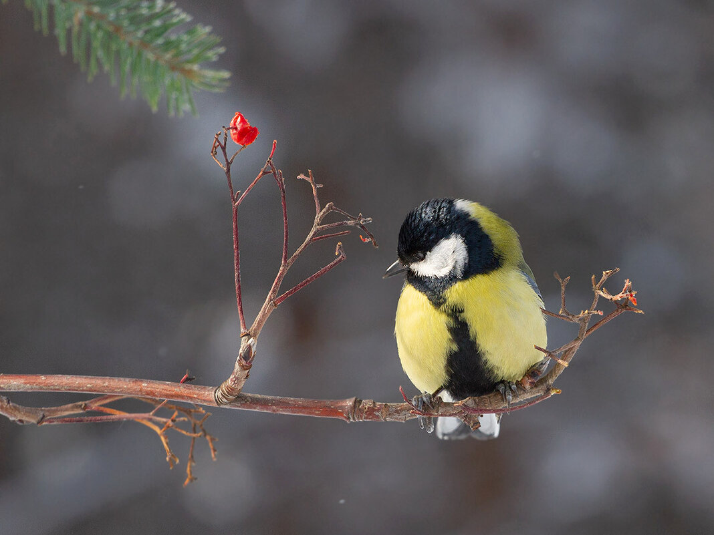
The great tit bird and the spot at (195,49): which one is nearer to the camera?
the spot at (195,49)

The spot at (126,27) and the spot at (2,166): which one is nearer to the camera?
the spot at (126,27)

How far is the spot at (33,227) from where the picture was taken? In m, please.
0.586 metres

